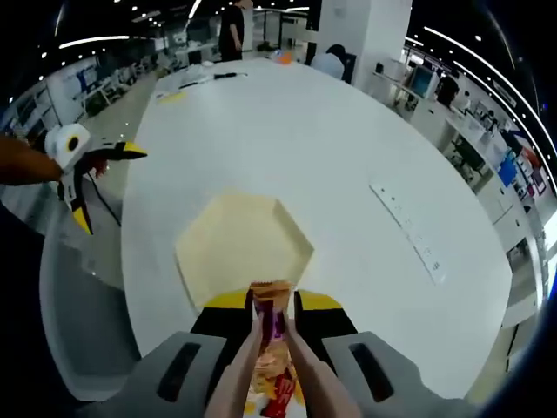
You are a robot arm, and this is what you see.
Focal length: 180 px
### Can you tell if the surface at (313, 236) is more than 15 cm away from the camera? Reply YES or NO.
YES

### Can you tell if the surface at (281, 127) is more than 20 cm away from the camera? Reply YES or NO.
YES

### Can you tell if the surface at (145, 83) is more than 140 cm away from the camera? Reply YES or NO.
YES

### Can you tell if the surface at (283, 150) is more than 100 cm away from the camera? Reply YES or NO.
NO

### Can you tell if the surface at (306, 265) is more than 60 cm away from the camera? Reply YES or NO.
NO

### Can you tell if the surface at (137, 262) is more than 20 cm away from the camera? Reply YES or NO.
YES

